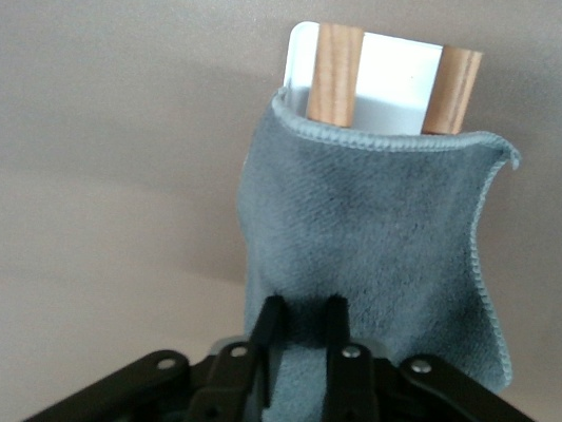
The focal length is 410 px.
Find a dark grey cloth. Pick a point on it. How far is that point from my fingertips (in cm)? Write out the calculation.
Where the fingertips would meet: at (306, 336), depth ≈ 16.4 cm
Dark grey cloth: at (355, 214), depth ≈ 15.2 cm
Ahead = object depth - fingertip depth = 15.2 - 16.4 = -1.2 cm
Right of the fingertips ≈ 1.9 cm
Down from the fingertips ≈ -5.0 cm
Distance = √(ahead² + right² + down²) = √((-1.2)² + 1.9² + (-5.0)²) = 5.5 cm
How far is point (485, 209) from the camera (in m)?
0.279
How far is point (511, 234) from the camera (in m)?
0.285
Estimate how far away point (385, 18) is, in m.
0.243
